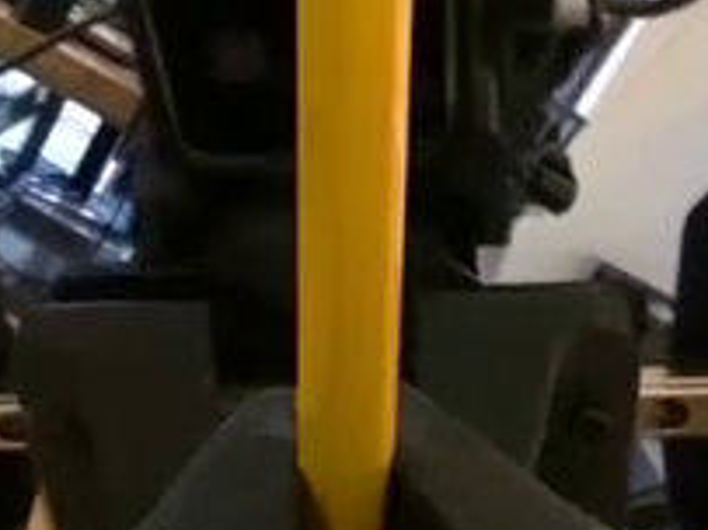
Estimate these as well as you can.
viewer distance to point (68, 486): 15 centimeters
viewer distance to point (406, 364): 15 centimeters
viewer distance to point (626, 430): 16 centimeters
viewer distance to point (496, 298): 15 centimeters
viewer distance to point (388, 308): 8 centimeters
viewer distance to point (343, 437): 9 centimeters
